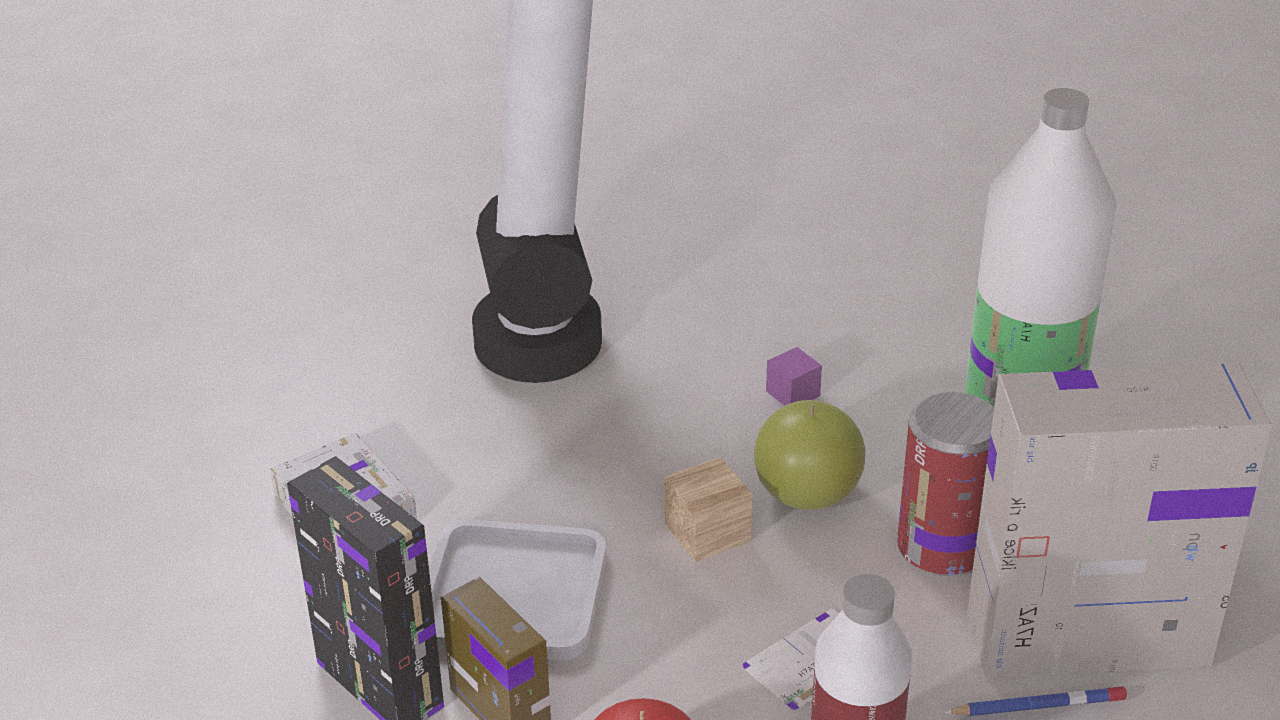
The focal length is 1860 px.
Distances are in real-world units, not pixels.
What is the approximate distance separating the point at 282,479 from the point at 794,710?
42.2 centimetres

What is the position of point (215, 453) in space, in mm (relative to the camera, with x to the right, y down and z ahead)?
(-331, 73, 1450)

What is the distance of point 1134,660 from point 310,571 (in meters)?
0.552

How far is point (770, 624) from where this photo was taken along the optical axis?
4.251ft

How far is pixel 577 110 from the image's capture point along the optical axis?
140.3 cm

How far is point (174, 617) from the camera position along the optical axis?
4.291 feet

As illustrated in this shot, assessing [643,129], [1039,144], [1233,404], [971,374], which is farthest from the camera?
[643,129]

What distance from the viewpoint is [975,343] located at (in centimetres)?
136.4

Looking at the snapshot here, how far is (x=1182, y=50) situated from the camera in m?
1.954

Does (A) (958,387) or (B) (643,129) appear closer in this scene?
(A) (958,387)

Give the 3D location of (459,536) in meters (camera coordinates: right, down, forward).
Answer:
(-0.133, 0.130, 1.366)

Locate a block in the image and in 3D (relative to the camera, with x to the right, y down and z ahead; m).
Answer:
(708, 509), at (0.049, 0.106, 1.322)

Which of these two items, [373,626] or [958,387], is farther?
[958,387]

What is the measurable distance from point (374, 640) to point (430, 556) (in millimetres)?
182

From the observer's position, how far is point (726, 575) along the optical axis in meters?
1.335

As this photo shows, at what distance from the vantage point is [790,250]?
1.665m

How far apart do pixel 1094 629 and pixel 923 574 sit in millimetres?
144

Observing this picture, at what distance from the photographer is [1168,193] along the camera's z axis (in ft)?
5.685
